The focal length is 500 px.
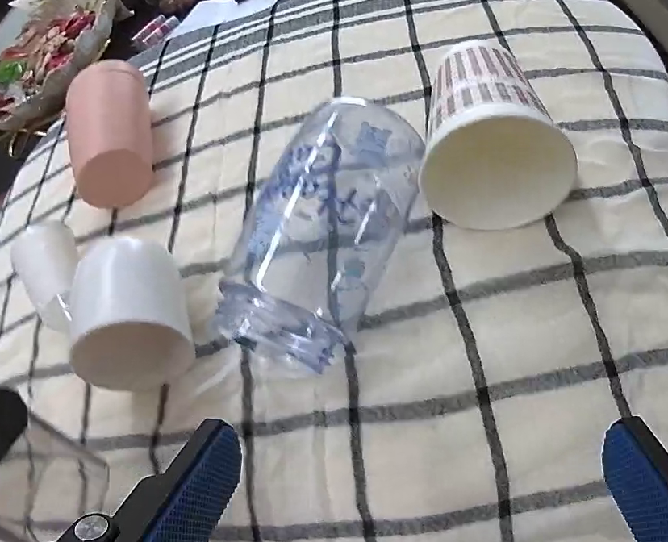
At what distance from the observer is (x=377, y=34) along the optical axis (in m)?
0.361

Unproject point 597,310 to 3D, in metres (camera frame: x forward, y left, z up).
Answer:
(0.207, -0.122, -0.018)

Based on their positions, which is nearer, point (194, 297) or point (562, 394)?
point (562, 394)

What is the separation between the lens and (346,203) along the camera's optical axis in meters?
0.206

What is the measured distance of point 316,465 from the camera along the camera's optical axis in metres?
0.216

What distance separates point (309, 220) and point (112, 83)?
0.809 feet

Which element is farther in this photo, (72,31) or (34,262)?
(72,31)

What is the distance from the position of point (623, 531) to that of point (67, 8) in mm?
954

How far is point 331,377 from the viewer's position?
23.5 centimetres

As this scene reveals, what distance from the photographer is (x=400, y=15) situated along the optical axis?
14.43 inches

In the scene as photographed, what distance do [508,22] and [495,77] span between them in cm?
15.4

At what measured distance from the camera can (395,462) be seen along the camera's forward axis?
8.10 inches

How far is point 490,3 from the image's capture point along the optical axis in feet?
1.129

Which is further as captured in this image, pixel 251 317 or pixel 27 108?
pixel 27 108

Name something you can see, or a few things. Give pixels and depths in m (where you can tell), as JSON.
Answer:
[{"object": "pink cup", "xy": [110, 134], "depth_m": 0.314}, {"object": "clear blue-printed bottle", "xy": [326, 227]}, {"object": "cloth", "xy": [495, 460], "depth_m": 0.192}, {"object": "small white cup", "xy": [43, 259], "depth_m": 0.293}, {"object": "patterned paper cup", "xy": [491, 146], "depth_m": 0.206}]

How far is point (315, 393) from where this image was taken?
0.233 metres

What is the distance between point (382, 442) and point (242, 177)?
19.6 centimetres

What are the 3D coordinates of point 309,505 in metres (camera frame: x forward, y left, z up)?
(0.208, 0.014, -0.105)
